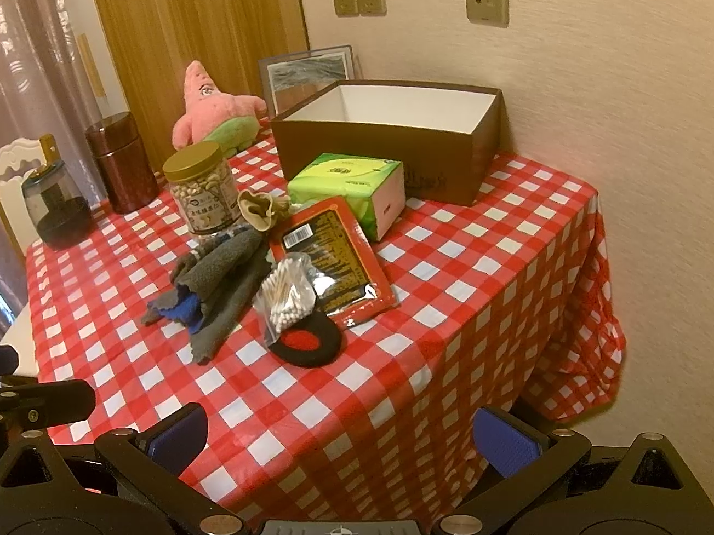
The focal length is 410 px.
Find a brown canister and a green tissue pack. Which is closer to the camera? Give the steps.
Brown canister: at (114, 139), depth: about 65.3 cm
Green tissue pack: at (370, 186), depth: about 49.0 cm
Depths: 49.0 < 65.3
Closer to the camera: green tissue pack
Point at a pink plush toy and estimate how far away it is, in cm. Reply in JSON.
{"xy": [218, 116], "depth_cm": 76.5}
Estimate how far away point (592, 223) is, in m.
0.582
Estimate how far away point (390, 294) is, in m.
0.448
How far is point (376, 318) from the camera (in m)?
0.448
